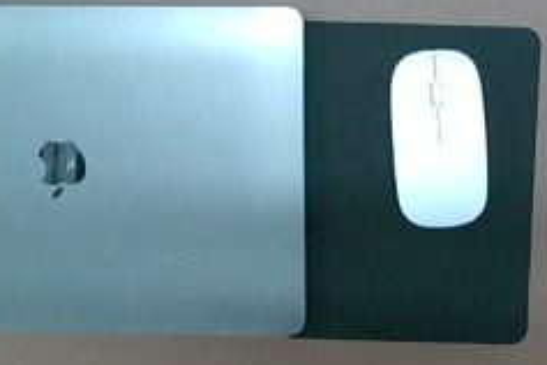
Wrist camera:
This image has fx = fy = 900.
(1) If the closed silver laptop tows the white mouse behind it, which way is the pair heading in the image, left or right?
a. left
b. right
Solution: a. left
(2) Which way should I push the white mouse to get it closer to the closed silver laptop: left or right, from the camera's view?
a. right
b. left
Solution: b. left
